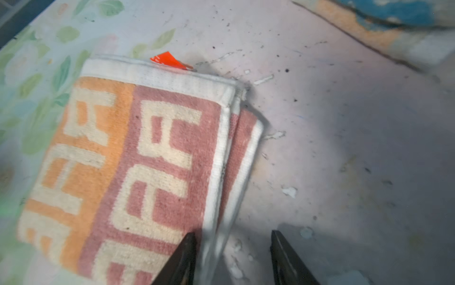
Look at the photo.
> how far the orange patterned towel seen at (130, 186) from gripper fingers
(in meters)
It measures 0.068 meters.
